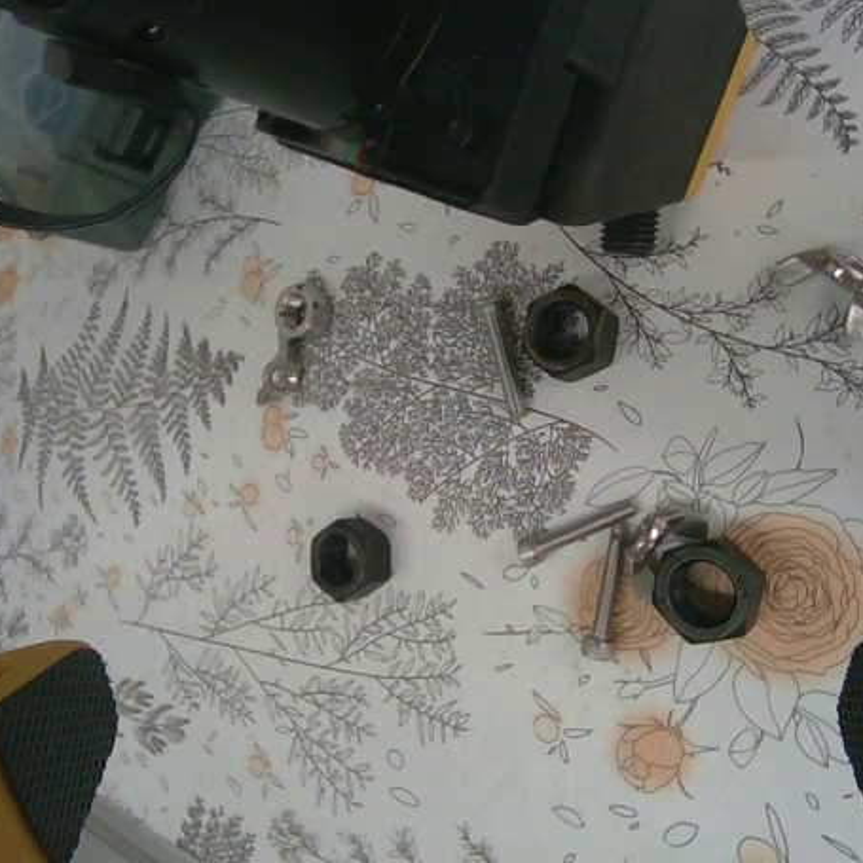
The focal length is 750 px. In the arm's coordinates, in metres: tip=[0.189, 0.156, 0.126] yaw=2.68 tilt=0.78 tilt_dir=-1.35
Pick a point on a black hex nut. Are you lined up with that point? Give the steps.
Black hex nut: at (349, 556)
Where the gripper would land, going straight down: (715, 584)
Offset right in the picture ~ -0.119 m
Offset up in the picture ~ 0.002 m
Picture right, in the arm's axes = (cos(yaw), sin(yaw)) = (cos(2.68), sin(2.68)) = (-0.895, 0.445)
Picture up, in the arm's axes = (-sin(yaw), cos(yaw)) = (-0.445, -0.895)
Move = offset right * picture right + offset up * picture up = -0.119 * (-0.895, 0.445) + 0.002 * (-0.445, -0.895) = (0.106, -0.055) m
Goal = tip + move = (0.189, 0.156) + (0.106, -0.055) = (0.295, 0.101) m
Distance to move = sqrt(0.106**2 + (-0.055)**2) = 0.119 m
Lined up (within 0.02 m)? 0.119 >= 0.02, so no
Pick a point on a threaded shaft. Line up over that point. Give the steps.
Threaded shaft: at (634, 234)
Where the gripper would land, going straight down: (715, 584)
Offset right in the picture ~ -0.012 m
Offset up in the picture ~ 0.090 m
Picture right, in the arm's axes = (cos(yaw), sin(yaw)) = (cos(2.68), sin(2.68)) = (-0.895, 0.445)
Picture up, in the arm's axes = (-sin(yaw), cos(yaw)) = (-0.445, -0.895)
Move = offset right * picture right + offset up * picture up = -0.012 * (-0.895, 0.445) + 0.090 * (-0.445, -0.895) = (-0.029, -0.086) m
Goal = tip + move = (0.189, 0.156) + (-0.029, -0.086) = (0.160, 0.070) m
Distance to move = sqrt((-0.029)**2 + (-0.086)**2) = 0.091 m
Lined up to begin with (within 0.02 m)? 0.091 >= 0.02, so no
